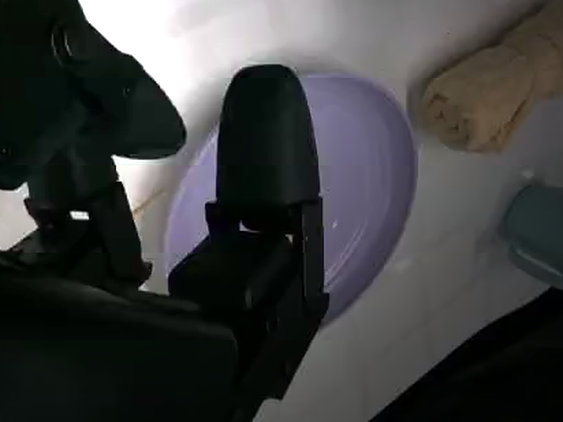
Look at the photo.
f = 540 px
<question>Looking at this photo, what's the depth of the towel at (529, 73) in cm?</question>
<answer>~36.4 cm.</answer>
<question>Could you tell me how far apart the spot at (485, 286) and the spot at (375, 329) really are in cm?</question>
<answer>~13.7 cm.</answer>
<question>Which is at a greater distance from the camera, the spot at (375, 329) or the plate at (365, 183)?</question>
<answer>The spot at (375, 329).</answer>
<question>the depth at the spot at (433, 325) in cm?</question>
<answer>~50.8 cm.</answer>
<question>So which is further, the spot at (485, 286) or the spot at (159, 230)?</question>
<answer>The spot at (485, 286).</answer>
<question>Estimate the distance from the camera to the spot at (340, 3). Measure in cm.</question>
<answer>~31.2 cm.</answer>
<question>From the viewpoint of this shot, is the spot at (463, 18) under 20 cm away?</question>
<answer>No.</answer>
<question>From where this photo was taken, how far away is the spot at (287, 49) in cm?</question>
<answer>~30.5 cm.</answer>
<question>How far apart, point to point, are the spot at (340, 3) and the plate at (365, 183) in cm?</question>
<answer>~12.5 cm.</answer>
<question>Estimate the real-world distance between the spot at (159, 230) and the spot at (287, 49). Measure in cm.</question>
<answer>~12.6 cm.</answer>
